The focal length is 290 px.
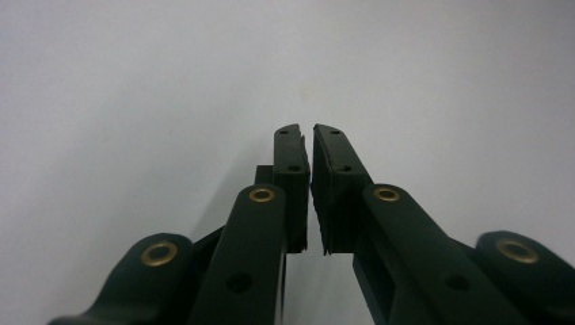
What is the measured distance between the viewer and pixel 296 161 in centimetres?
8.5

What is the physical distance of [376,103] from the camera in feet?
0.485

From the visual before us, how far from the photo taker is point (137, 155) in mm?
118

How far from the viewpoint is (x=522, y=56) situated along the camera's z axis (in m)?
0.182

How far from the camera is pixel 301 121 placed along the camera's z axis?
5.36 inches

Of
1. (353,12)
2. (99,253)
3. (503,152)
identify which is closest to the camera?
(99,253)

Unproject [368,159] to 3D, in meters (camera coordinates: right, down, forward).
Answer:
(0.038, -0.001, 0.134)

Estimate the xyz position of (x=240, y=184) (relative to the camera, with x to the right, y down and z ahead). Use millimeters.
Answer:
(-18, 9, 120)

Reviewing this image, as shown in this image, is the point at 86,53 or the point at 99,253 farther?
the point at 86,53

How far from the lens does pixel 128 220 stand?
10.8cm

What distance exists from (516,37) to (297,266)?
0.665ft

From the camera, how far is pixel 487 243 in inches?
2.37

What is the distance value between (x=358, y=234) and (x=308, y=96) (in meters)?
0.083

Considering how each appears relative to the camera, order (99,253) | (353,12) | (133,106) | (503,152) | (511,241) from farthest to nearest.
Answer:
(353,12) > (503,152) > (133,106) > (99,253) > (511,241)

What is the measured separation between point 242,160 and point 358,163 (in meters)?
0.057

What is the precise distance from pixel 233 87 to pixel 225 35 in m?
0.032

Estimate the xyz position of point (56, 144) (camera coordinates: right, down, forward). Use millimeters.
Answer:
(-90, -7, 114)

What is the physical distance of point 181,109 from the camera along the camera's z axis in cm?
12.9

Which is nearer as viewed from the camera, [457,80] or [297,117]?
[297,117]

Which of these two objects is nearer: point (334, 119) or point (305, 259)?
point (305, 259)

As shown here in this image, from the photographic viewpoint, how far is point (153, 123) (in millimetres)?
124

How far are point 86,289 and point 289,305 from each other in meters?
0.069

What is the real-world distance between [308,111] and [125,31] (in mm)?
95
